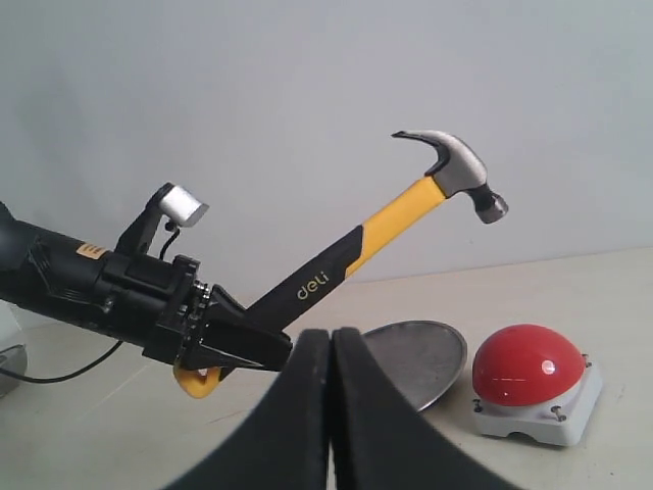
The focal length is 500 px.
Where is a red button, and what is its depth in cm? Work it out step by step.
Location: (526, 364)
Opposite edges: (528, 325), (528, 404)
Size in the image = 404 − 325 = 79 px
Real size ≈ 6.8 cm
Distance from the camera = focal length × real size / size in the image = 500 × 6.8 / 79 = 43.0 cm
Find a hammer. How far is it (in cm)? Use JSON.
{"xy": [389, 224], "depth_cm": 42.2}
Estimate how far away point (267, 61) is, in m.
0.84
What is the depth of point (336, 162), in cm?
85.7
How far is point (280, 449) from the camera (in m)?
0.07
